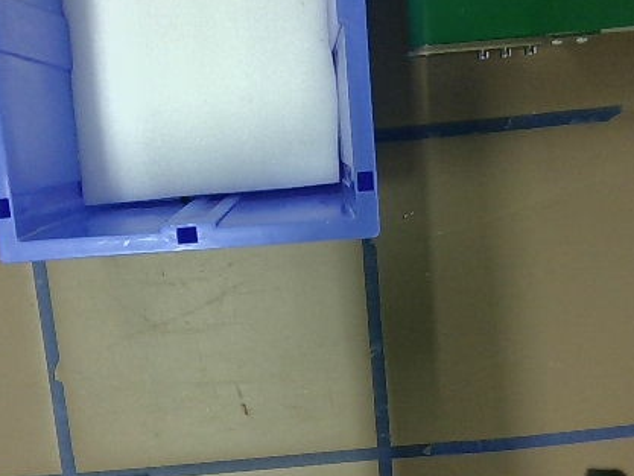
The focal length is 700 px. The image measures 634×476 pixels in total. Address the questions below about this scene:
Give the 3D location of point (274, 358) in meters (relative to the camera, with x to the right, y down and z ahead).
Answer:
(-0.036, 0.101, 0.591)

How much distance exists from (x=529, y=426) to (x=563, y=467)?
48mm

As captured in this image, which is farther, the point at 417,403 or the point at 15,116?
the point at 417,403

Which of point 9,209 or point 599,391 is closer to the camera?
point 9,209

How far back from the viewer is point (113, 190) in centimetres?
51.8

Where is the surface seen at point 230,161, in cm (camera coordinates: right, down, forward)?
(-6.3, -5.6, 51.4)

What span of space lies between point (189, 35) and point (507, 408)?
394 mm

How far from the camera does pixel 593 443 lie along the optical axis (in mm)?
600

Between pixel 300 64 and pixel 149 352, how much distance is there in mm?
270

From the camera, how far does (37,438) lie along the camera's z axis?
0.604 metres

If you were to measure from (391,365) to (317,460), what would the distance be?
0.345ft

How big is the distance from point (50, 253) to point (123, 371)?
198 millimetres

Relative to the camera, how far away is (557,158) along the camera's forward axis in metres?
0.562

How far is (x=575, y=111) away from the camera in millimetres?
556

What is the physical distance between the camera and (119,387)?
59.6 centimetres

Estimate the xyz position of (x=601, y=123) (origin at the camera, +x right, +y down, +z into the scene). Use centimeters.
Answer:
(22.4, -9.0, 55.8)

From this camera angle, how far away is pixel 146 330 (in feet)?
1.930

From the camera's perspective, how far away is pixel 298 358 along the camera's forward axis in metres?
0.591

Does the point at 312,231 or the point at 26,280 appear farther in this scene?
the point at 26,280

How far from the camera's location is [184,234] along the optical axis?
0.426 metres

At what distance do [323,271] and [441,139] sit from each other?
0.143 m
